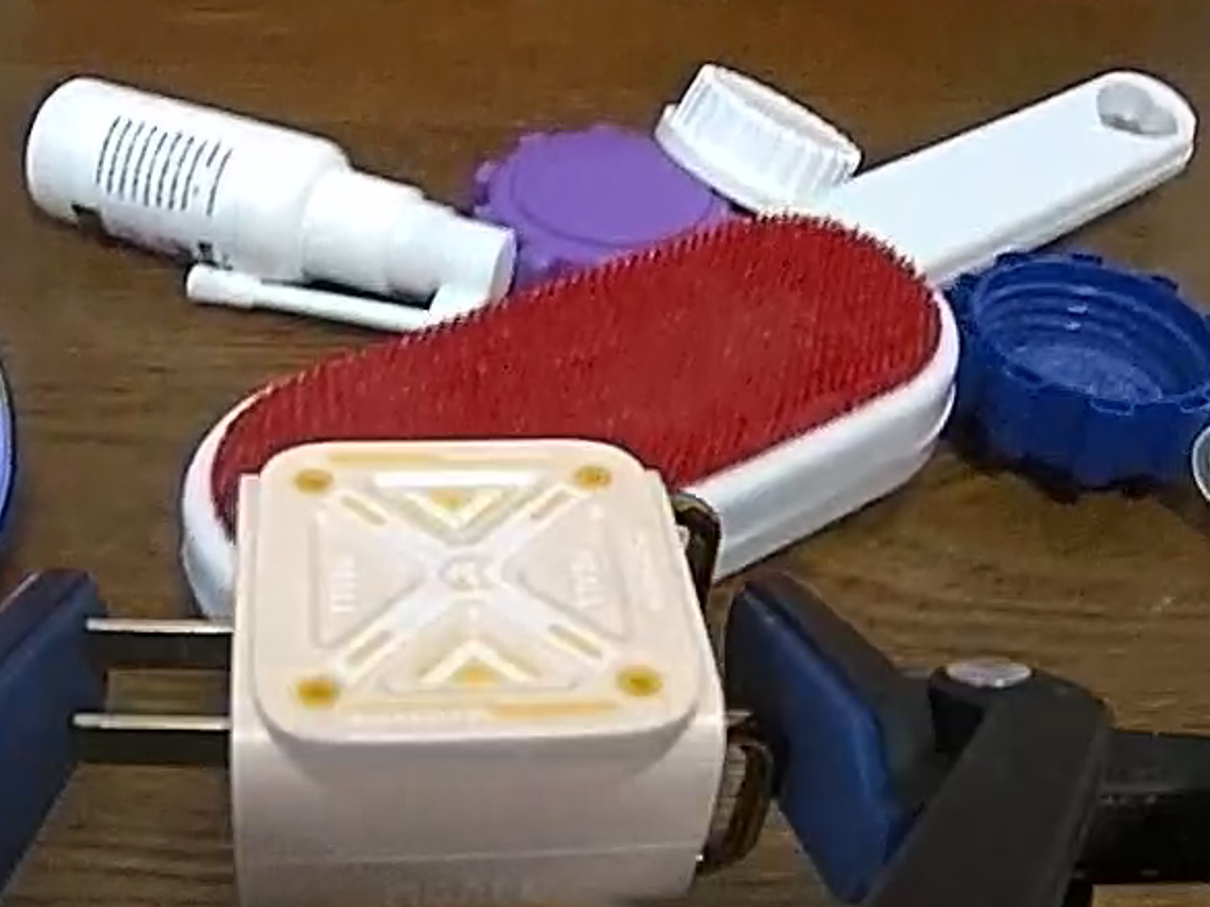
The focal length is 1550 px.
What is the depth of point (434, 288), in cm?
27.1
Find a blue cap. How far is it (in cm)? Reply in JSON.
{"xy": [1091, 364], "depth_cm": 25.0}
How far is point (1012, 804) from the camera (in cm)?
8.3
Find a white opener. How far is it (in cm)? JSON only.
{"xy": [1019, 168], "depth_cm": 28.7}
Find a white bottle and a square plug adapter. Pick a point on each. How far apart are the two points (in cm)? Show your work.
White bottle: pixel (224, 191), depth ≈ 28.0 cm
Square plug adapter: pixel (469, 666), depth ≈ 12.3 cm
Gap in the image plane ≈ 5.8 cm
Depth gap = 28.0 − 12.3 = 15.7 cm
Straight-line distance = √(gap in the image plane² + depth gap²) = √(5.8² + 15.7²) = 16.7 cm
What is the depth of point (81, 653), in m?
0.132
